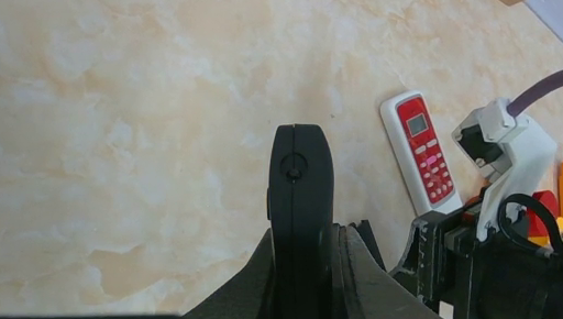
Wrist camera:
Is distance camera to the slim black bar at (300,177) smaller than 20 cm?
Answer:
Yes.
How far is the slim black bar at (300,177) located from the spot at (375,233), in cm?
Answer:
30.7 cm or so.
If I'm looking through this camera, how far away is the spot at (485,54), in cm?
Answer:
The depth is 55.6 cm.
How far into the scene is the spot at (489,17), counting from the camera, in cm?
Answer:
The camera is 57.6 cm from the spot at (489,17).
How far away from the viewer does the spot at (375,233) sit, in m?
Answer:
Roughly 0.397 m from the viewpoint.
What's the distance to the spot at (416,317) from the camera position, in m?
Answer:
The spot at (416,317) sits about 0.086 m away.
